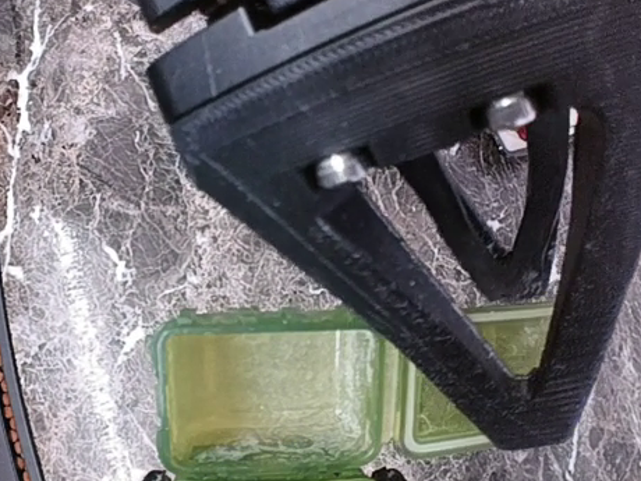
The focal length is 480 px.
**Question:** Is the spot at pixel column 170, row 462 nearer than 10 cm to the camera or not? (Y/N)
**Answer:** Y.

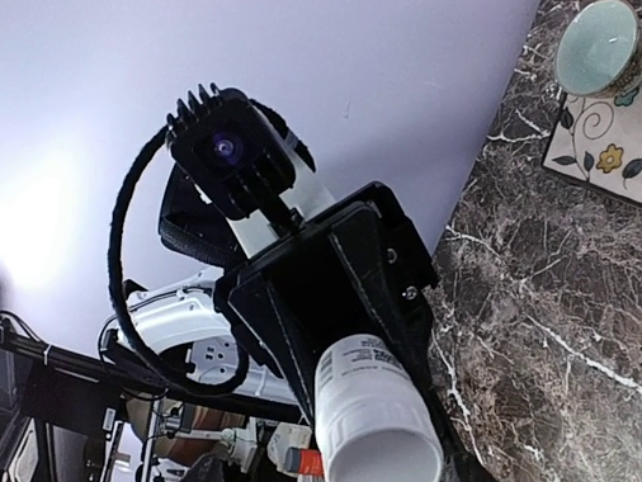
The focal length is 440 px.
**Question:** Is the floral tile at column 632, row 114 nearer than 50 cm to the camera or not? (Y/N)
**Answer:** Y.

